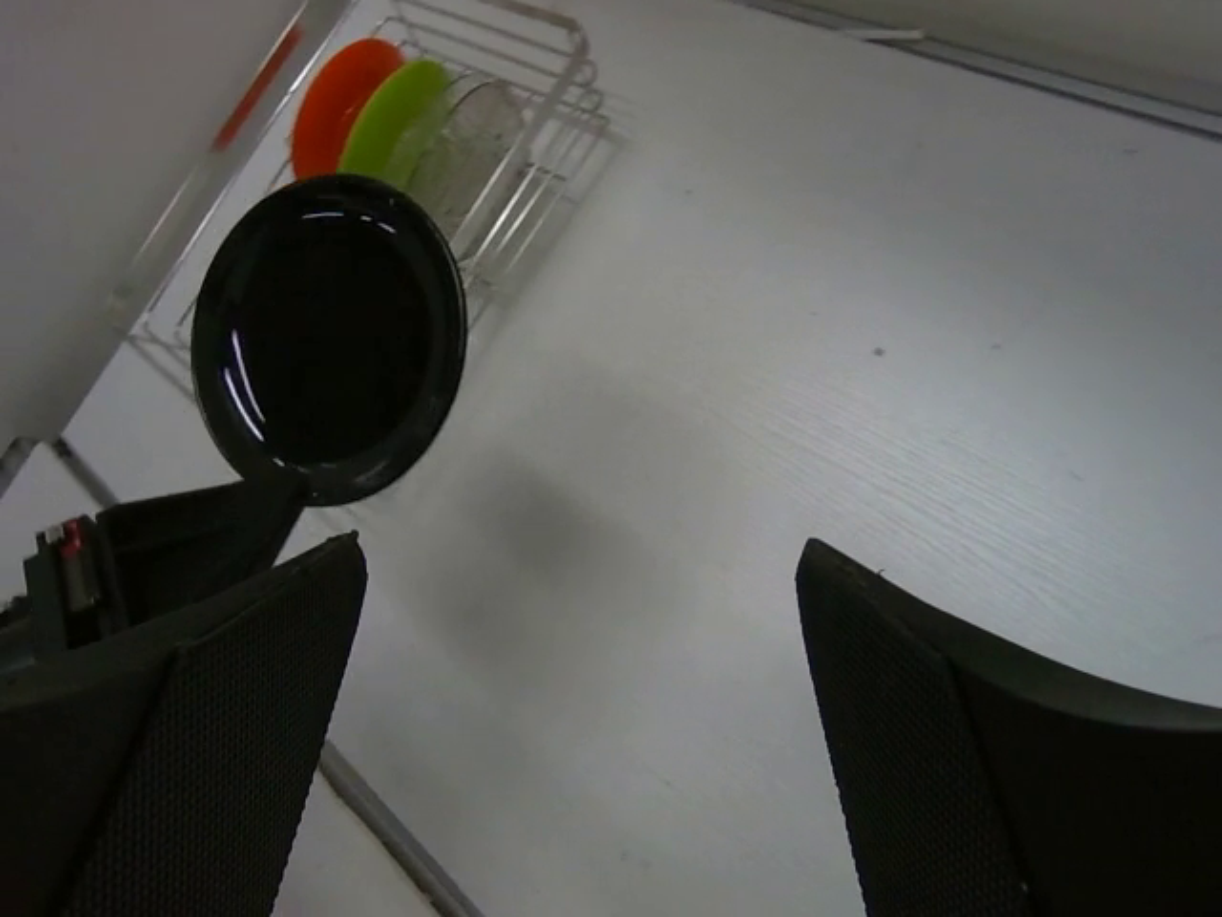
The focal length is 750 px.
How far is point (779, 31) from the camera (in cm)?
60.9
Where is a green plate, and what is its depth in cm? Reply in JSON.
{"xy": [401, 119], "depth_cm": 57.1}
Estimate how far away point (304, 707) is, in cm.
12.0
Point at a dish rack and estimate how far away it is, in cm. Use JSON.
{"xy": [527, 48], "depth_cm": 70.6}
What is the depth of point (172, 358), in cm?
78.5
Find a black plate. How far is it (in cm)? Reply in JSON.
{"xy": [329, 335], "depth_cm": 36.8}
